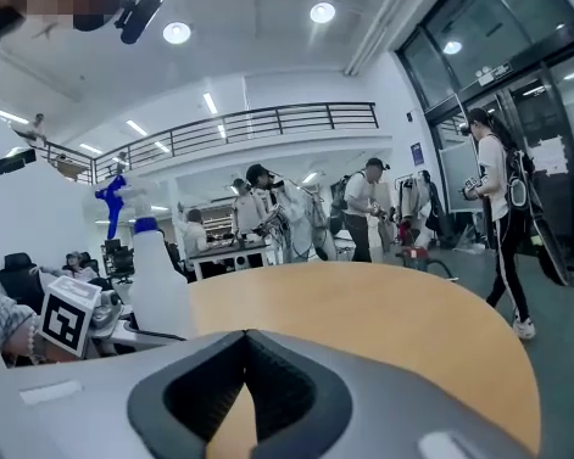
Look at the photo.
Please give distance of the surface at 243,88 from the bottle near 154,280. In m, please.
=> 4.76 meters.
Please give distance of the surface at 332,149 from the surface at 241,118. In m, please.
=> 1.97 meters.
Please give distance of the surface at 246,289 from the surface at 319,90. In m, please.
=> 4.67 meters.
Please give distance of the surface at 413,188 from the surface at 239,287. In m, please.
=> 3.72 meters.
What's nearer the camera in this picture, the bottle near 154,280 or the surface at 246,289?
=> The bottle near 154,280.
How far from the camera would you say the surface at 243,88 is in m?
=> 3.56 meters.
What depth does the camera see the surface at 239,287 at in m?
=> 0.59 meters.
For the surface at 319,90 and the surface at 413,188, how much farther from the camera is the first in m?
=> 0.55 meters.
